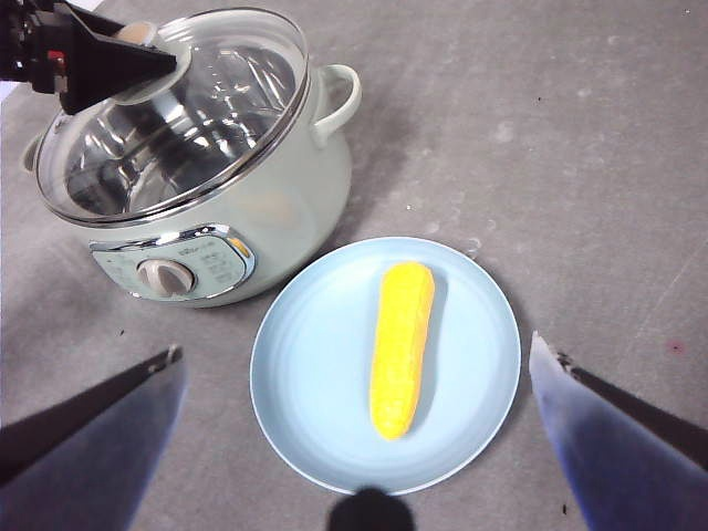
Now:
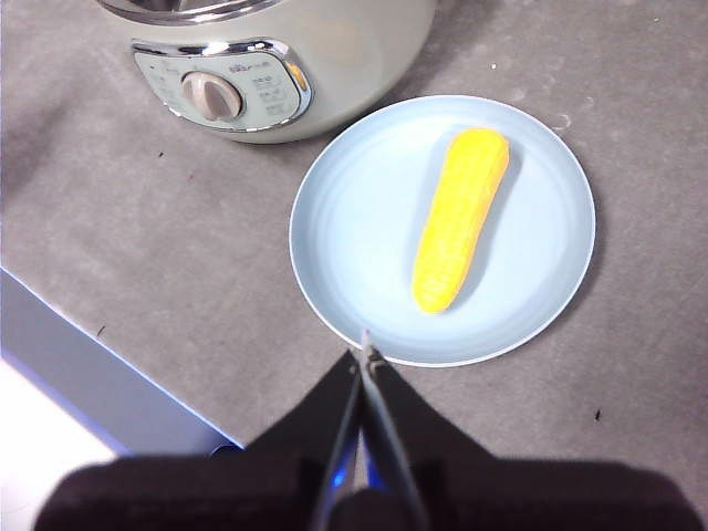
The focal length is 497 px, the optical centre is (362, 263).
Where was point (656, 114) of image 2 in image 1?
[548, 225]
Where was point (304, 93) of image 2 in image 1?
[248, 259]
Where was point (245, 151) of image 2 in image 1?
[201, 315]
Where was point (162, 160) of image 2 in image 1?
[123, 338]
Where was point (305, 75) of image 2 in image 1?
[247, 245]
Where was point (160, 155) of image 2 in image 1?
[122, 333]
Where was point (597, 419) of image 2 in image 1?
[565, 513]
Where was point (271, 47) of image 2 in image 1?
[214, 229]
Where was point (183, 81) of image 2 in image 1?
[138, 268]
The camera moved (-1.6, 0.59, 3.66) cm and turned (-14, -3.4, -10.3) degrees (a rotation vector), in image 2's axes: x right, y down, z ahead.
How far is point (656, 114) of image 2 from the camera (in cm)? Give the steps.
Same point in image 1: (548, 225)
Lens distortion: small
Corrected for the turn = (548, 225) rotated by (14, 3.4, 10.3) degrees = (607, 136)
Parallax in x = 607 - 656 = -49 px
Pixels from centre = 607 - 362 = 245 px
Depth = (focal length × move right - pixels from centre × move ahead) / parallax = (497 × (-1.6) - 245 × 3.66) / (-49) = (-795.2 - 896.7) / (-49) = -1691.9 / (-49) = 34.5 cm
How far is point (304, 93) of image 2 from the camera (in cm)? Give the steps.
Same point in image 1: (248, 259)
Lens distortion: small
Corrected for the turn = (248, 259) rotated by (14, 3.4, 10.3) degrees = (289, 118)
Parallax in y = 118 - 93 = 25 px
Pixels from centre = 118 - 263 = -145 px
Depth = (focal length × move down - pixels from centre × move ahead) / parallax = (497 × 0.59 - (-145) × 3.66) / 25 = (293.23 - (-530.7)) / 25 = 823.93 / 25 = 33.0 cm
